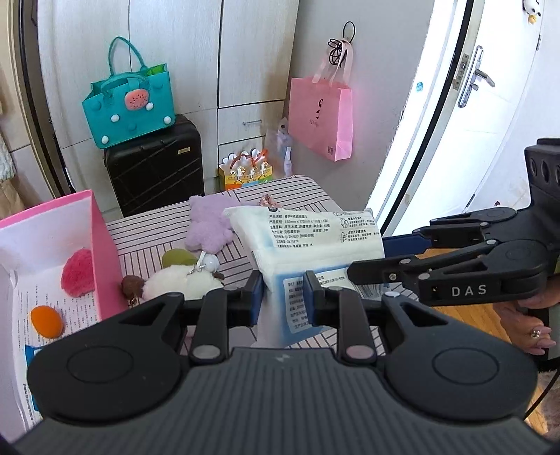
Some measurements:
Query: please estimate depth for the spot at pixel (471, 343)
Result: 5.2 cm from the camera.
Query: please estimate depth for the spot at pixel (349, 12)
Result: 70.1 cm from the camera.
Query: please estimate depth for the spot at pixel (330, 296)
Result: 11.0 cm from the camera.
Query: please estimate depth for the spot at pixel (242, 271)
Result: 33.4 cm from the camera.
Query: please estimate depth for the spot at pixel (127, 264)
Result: 30.8 cm from the camera.
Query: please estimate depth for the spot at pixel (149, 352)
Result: 5.4 cm from the camera.
